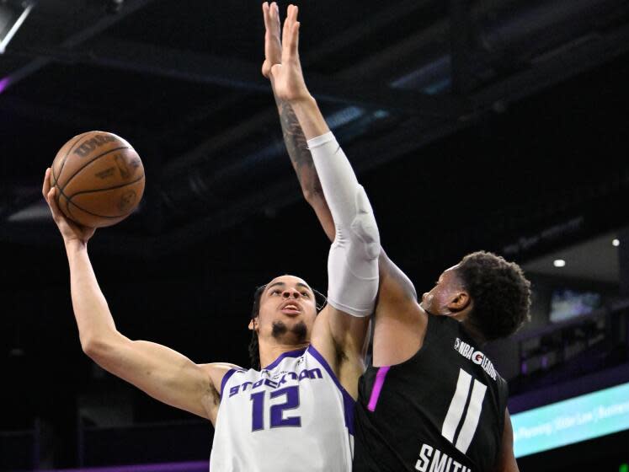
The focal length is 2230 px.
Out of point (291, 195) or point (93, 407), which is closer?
point (291, 195)

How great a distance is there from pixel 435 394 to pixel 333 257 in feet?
1.46

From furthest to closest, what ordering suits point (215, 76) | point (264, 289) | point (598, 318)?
point (598, 318) > point (215, 76) > point (264, 289)

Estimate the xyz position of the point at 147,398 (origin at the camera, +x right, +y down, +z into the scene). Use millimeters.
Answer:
(-1975, 1920, 26432)

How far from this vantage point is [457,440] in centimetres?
584

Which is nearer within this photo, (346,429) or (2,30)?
(346,429)

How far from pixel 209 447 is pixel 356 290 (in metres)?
16.8

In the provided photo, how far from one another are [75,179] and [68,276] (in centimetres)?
1708

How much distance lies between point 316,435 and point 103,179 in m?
1.28

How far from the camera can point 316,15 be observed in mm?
17817

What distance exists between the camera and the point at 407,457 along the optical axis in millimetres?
5690

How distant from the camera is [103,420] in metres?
27.0

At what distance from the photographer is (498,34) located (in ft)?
53.0

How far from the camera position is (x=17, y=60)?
1505 centimetres

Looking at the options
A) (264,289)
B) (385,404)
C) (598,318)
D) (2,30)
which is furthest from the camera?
(598,318)

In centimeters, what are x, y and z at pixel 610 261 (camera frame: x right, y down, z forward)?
(410, 36, 3099)

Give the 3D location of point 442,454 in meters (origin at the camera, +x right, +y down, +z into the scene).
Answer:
(0.33, 0.57, 5.78)

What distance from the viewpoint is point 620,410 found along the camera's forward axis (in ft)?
72.1

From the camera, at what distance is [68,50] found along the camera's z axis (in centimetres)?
1445

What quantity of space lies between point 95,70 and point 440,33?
11.2 feet

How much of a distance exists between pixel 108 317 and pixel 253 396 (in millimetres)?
615

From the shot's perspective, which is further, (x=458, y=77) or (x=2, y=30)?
(x=458, y=77)

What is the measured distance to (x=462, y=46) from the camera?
653 inches
